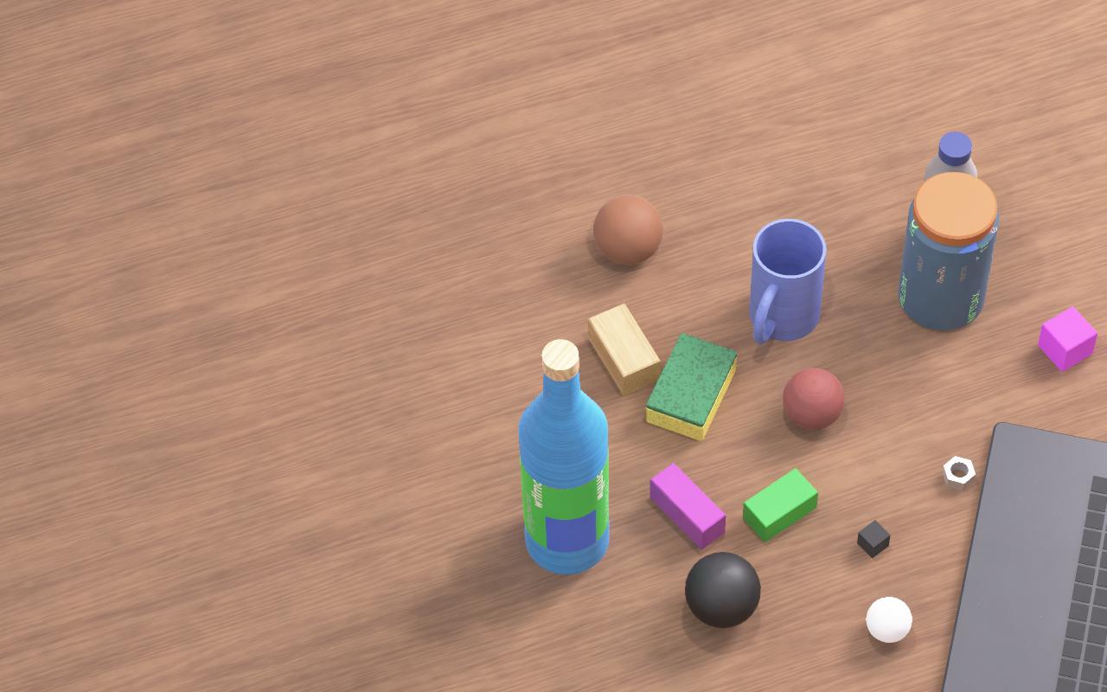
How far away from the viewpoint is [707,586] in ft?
8.295

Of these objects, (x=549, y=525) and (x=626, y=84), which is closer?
(x=549, y=525)

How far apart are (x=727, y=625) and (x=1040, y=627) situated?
275 mm

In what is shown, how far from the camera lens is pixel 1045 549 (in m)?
2.597

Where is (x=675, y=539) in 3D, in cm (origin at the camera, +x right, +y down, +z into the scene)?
(11.0, 17.4, 262.5)

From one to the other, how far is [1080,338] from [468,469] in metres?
0.578

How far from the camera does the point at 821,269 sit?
8.757ft

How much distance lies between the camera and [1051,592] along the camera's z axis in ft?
8.441

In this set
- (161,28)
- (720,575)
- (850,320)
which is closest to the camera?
(720,575)

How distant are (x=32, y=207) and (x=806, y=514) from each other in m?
0.819

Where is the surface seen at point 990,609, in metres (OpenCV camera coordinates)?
(0.385, 0.232, 2.565)

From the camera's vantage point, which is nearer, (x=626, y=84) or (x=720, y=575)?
(x=720, y=575)

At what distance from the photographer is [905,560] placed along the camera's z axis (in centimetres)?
260.8

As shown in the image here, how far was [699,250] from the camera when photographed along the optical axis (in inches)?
110.21

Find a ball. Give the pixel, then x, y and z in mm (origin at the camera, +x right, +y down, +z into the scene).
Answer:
[628,230], at (70, -109, 2740)

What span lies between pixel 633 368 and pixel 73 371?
1.730ft

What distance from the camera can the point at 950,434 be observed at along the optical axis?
267.9 cm

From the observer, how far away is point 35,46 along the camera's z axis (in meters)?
2.957
